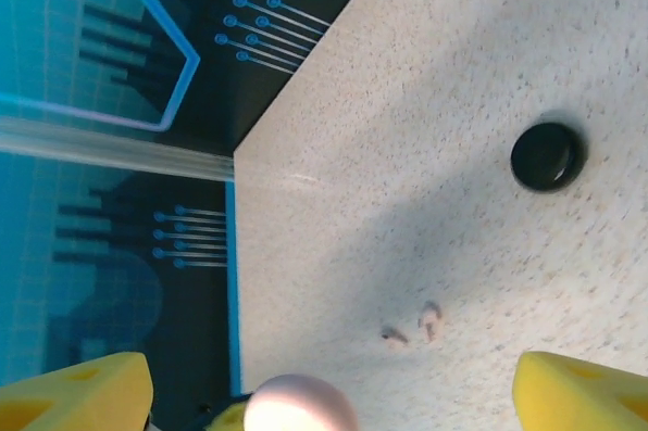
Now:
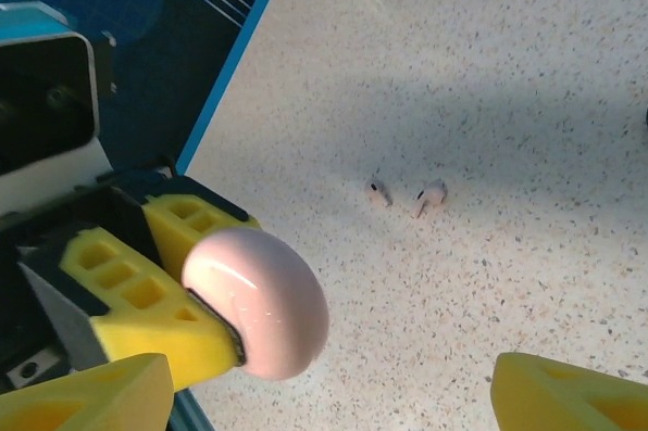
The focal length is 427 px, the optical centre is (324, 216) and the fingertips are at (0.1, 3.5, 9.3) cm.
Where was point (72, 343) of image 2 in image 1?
out of view
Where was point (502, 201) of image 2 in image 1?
[477, 291]
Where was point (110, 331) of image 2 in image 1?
out of view
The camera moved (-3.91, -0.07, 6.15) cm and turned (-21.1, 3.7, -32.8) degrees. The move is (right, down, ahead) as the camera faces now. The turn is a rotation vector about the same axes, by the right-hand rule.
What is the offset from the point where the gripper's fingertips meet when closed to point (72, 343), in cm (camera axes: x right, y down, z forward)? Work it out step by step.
Match in image 1: out of view, so can't triangulate
Depth: about 13.3 cm
Right of the camera: about -8.0 cm
Down from the camera: about 4.0 cm
From the fingertips = (right, down, depth) - fingertips = (-8.0, 4.0, 13.3) - (0.1, 3.5, 9.3) = (-8.1, 0.5, 4.0) cm
Between the fingers? no
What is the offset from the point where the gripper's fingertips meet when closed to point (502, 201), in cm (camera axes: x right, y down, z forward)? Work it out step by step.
Match in image 1: (477, 291)
Lens distortion: small
With the camera's turn undone = (477, 291) rotated by (21.1, -3.7, 32.8) degrees = (425, 201)
Shift in x = 425 - 502 = -77 px
Pixels from centre = 425 - 324 = 101 px
Depth = (focal length * move right - pixels from centre * move ahead) / shift = (427 * (-3.91) - 101 * 6.15) / (-77) = (-1669.57 - 621.15) / (-77) = -2290.72 / (-77) = 29.7 cm
Right of the camera = (x - centre x) * depth / focal length = (502 - 324) * 29.7 / 427 = 12.4 cm
Down from the camera = (y - centre y) * depth / focal length = (201 - 216) * 29.7 / 427 = -1.0 cm
From the fingertips = (right, down, depth) - fingertips = (12.4, -1.0, 29.7) - (0.1, 3.5, 9.3) = (12.3, -4.5, 20.4) cm
Between the fingers? no
